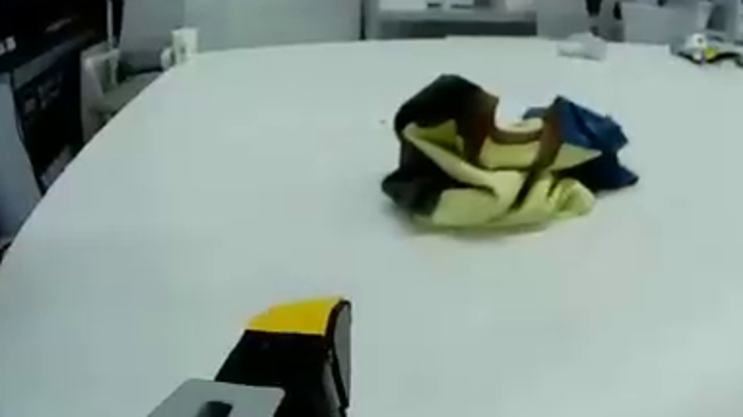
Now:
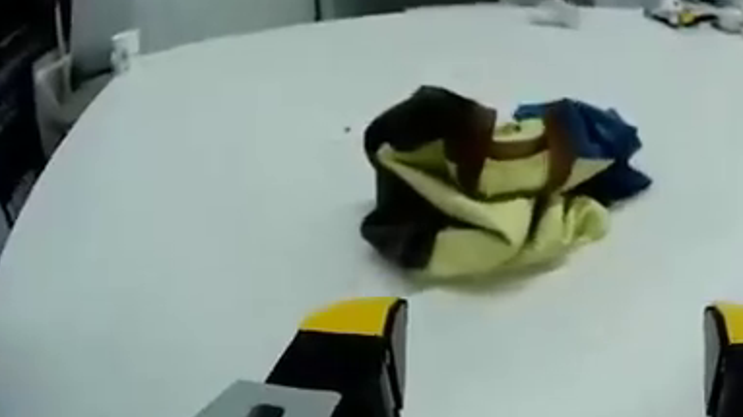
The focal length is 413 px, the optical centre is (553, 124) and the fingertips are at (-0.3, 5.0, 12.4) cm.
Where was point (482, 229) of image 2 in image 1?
[479, 189]
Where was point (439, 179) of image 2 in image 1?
[450, 151]
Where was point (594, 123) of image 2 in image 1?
[584, 119]
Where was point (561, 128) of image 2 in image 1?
[553, 119]
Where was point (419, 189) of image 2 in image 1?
[434, 157]
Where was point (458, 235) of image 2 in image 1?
[460, 194]
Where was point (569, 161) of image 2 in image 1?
[557, 145]
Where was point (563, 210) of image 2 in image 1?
[550, 185]
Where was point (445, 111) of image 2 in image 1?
[457, 93]
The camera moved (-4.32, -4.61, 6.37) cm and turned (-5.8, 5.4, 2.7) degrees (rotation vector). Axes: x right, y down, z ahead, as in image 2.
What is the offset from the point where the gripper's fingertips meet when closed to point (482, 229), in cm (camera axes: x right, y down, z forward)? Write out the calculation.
Same point in image 1: (479, 189)
Lens distortion: small
With the camera's turn undone = (479, 189) rotated by (5.8, -5.4, -2.7) degrees = (441, 152)
Shift in y = 152 - 229 = -77 px
Pixels from centre = 152 - 124 = 28 px
Depth = (focal length * move down - pixels from centre * move ahead) / shift = (413 * (-4.61) - 28 * 6.37) / (-77) = (-1903.93 - 178.36) / (-77) = -2082.29 / (-77) = 27.0 cm
Right of the camera ≈ -4.8 cm
Down from the camera ≈ 7.1 cm
From the fingertips = (right, down, depth) - fingertips = (-4.8, 7.1, 27.0) - (-0.3, 5.0, 12.4) = (-4.5, 2.1, 14.6) cm
Between the fingers? no
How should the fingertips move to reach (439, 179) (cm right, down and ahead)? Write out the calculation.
Same point in image 1: (450, 151)
Lens distortion: small
With the camera's turn undone = (450, 151) rotated by (5.8, -5.4, -2.7) degrees = (408, 115)
Shift in y = 115 - 179 = -64 px
Pixels from centre = 115 - 124 = -9 px
Depth = (focal length * move down - pixels from centre * move ahead) / shift = (413 * (-4.61) - (-9) * 6.37) / (-64) = (-1903.93 - (-57.33)) / (-64) = -1846.6 / (-64) = 28.9 cm
Right of the camera ≈ -8.2 cm
Down from the camera ≈ 3.9 cm
From the fingertips = (right, down, depth) - fingertips = (-8.2, 3.9, 28.9) - (-0.3, 5.0, 12.4) = (-7.9, -1.1, 16.5) cm
Between the fingers? no
